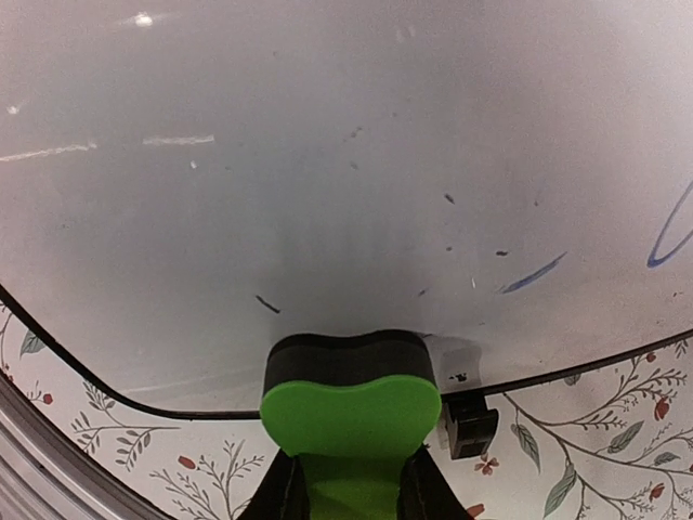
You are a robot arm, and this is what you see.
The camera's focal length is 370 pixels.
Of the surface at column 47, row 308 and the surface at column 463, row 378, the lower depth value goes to the surface at column 47, row 308.
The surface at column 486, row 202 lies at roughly 0.065 m from the camera.
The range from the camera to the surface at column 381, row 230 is 0.069 m.
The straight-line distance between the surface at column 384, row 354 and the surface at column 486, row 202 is 0.039 m.
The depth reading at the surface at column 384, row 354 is 0.079 m.
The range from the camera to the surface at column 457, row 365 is 0.105 m.
